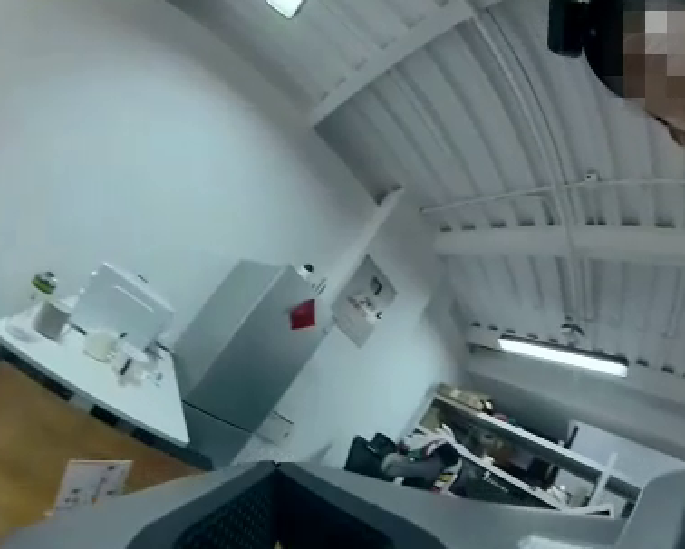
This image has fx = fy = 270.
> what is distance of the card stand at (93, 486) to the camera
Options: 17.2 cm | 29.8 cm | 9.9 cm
17.2 cm
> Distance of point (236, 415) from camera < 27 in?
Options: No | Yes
No
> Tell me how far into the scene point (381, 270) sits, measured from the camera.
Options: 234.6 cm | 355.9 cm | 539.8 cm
234.6 cm
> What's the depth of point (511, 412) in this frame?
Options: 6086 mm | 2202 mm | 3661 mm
3661 mm
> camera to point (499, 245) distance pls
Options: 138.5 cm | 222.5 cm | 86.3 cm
222.5 cm
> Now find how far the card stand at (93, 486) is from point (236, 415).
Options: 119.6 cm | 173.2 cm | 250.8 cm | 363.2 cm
119.6 cm
